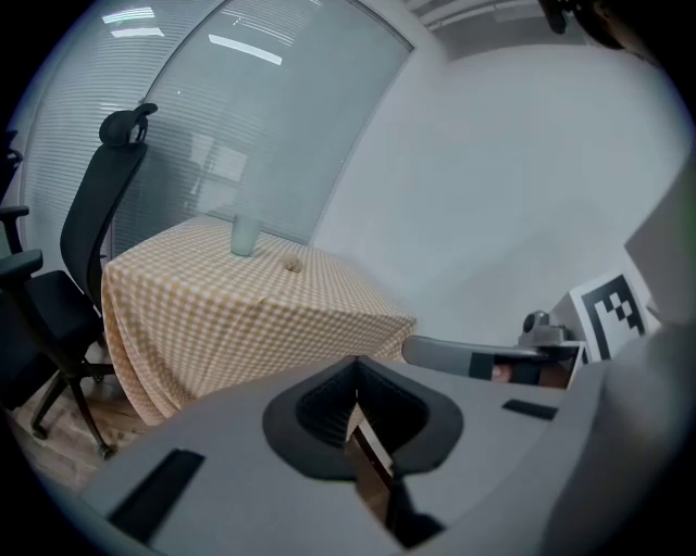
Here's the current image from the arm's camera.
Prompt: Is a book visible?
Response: no

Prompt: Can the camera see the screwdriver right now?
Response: no

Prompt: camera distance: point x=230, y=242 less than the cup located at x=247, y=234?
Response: no

